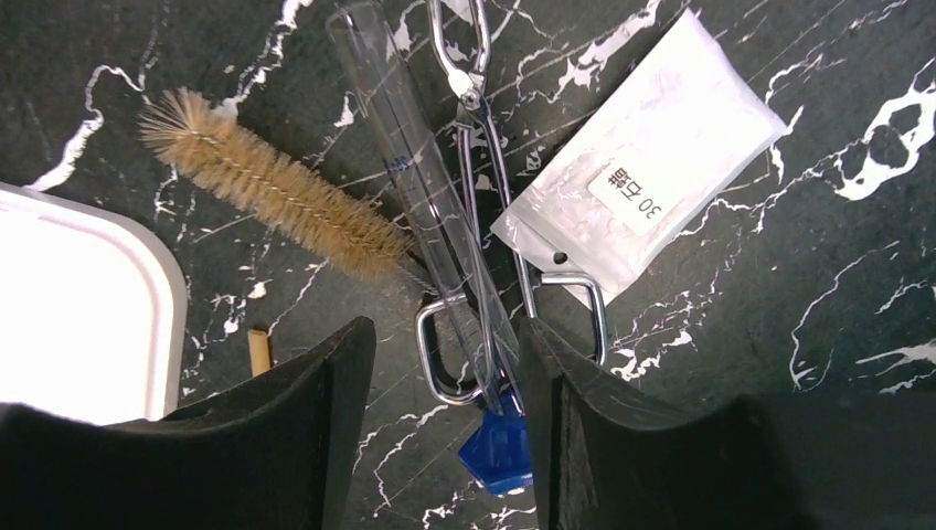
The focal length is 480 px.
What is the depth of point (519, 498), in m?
0.223
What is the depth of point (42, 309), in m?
0.200
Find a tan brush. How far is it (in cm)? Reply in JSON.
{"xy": [232, 165], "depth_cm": 16.5}
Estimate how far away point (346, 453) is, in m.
0.111
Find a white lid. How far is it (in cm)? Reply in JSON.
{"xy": [92, 292], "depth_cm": 19.7}
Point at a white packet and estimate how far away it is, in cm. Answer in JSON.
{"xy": [683, 126], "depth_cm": 16.4}
